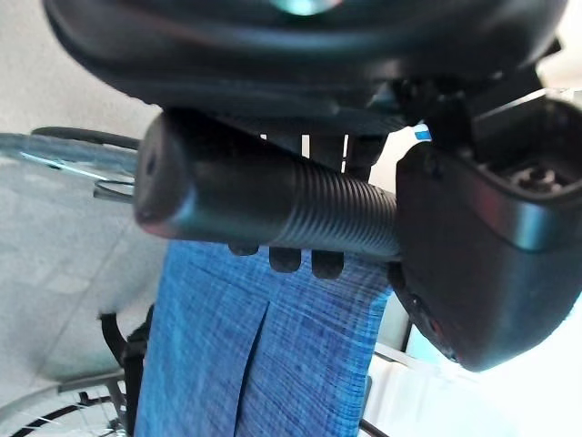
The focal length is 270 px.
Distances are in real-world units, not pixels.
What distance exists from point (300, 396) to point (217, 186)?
16.6 centimetres

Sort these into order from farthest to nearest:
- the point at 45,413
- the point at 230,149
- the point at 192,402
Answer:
the point at 45,413
the point at 192,402
the point at 230,149

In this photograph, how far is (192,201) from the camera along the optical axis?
5.9 cm

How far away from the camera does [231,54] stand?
4.2cm

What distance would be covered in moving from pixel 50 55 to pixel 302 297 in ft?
2.469

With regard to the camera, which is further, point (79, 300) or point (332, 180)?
point (79, 300)

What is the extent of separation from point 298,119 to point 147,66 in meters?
0.037

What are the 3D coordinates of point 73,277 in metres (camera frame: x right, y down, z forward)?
(-0.528, 0.108, 0.630)

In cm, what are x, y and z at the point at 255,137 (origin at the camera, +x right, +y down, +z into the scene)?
(-1.3, -2.5, 7.4)

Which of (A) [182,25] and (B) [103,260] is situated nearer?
(A) [182,25]

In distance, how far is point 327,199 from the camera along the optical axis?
0.079 meters

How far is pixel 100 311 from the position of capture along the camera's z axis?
2.219 feet

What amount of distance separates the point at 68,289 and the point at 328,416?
28.39 inches

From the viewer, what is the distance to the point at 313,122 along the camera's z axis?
73 mm

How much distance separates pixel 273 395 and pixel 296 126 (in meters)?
0.188

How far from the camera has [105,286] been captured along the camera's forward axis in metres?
0.679

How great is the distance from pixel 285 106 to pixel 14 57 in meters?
0.785

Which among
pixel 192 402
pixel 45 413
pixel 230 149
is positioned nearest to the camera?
pixel 230 149

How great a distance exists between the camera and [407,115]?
0.207ft

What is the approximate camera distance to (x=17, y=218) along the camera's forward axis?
552 millimetres

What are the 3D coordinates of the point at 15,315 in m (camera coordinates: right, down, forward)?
(-0.598, 0.176, 0.562)

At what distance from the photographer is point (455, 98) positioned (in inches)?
2.02

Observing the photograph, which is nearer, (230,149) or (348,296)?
(230,149)
